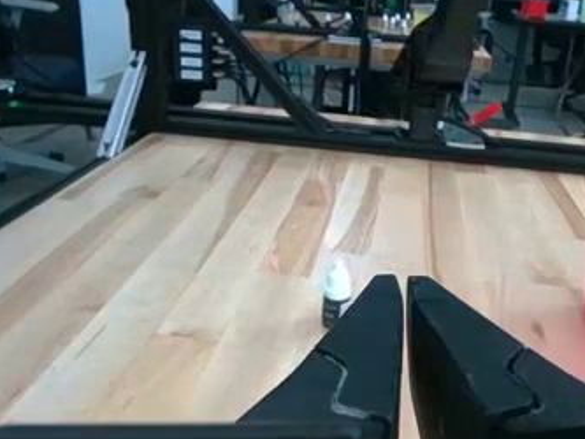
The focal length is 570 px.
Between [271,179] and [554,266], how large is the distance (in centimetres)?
31.7

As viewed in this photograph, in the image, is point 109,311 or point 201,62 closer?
point 109,311

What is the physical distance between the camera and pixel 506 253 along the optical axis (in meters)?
0.497

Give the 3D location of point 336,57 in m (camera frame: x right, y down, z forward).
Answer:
(0.127, -0.462, 1.619)

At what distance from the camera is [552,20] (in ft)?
10.555

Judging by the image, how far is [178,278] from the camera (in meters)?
0.450

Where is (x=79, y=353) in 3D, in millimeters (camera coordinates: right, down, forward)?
(-129, 82, 367)

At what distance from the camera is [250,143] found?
776 mm

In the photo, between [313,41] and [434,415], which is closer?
[434,415]

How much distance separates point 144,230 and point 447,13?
394 mm

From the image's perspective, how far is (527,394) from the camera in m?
0.061

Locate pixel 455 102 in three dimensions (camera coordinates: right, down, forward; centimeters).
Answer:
(22.1, -15.8, 75.2)

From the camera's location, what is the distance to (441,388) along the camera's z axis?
3.08 inches

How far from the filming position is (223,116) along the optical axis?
2.698 ft

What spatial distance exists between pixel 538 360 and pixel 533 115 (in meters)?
3.817

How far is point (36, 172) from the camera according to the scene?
2728 millimetres

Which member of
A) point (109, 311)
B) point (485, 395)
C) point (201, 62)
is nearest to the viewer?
point (485, 395)

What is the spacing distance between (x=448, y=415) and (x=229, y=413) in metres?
0.264

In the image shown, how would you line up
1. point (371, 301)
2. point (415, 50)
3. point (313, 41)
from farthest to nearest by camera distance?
point (313, 41) > point (415, 50) > point (371, 301)

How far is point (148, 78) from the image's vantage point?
76.6 cm

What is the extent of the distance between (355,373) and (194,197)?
0.540 m

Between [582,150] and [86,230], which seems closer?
[86,230]

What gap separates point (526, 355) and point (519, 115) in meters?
3.774
